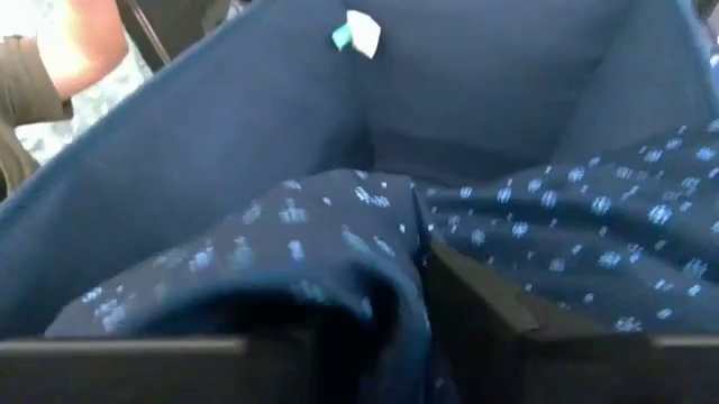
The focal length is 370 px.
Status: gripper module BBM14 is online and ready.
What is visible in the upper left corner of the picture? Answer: Part of a person's arm
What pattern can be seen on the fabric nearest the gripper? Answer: The fabric is dark blue with small, pale, flower-like motifs and dots.
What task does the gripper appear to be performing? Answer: Handling a piece of clothing or fabric
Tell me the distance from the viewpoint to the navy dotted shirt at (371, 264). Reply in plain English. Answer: Its depth is about 7.8 cm.
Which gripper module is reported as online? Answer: The module reported as online is BBM14.
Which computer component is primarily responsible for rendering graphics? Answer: The graphics processing unit
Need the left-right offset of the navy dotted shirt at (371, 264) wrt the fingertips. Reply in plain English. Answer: That's 0.8 cm left.
